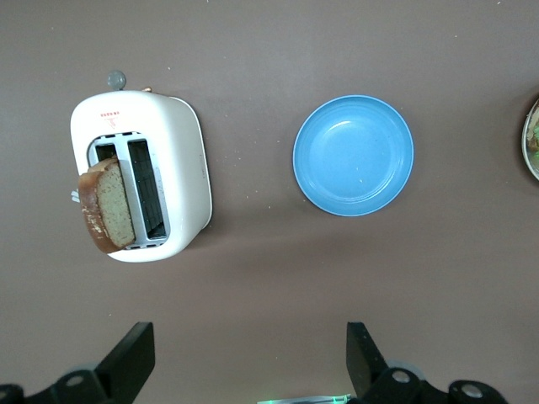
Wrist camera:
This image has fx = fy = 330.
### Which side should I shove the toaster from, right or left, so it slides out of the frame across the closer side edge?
Right

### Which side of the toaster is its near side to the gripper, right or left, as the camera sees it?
Right

